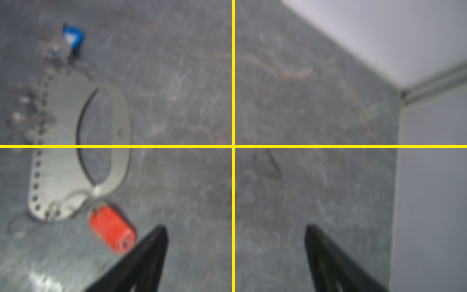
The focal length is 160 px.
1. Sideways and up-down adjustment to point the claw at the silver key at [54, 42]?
Aligning the claw with the silver key at [54, 42] in the gripper's frame takes 20.9 cm to the left and 9.6 cm up.
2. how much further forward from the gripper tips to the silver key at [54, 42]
Measured along the approach axis, the fingertips are short of the silver key at [54, 42] by 15.9 cm.
